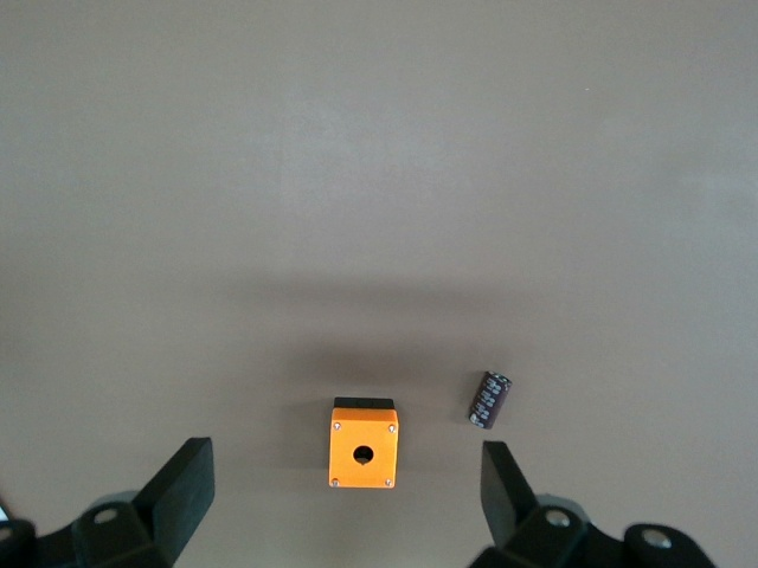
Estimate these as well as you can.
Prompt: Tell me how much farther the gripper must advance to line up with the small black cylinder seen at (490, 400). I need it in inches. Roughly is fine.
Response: 14 in ahead.

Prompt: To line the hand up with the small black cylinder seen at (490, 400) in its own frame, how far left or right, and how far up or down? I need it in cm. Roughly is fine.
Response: It's 14 cm to the right and 11 cm down in the gripper's frame.

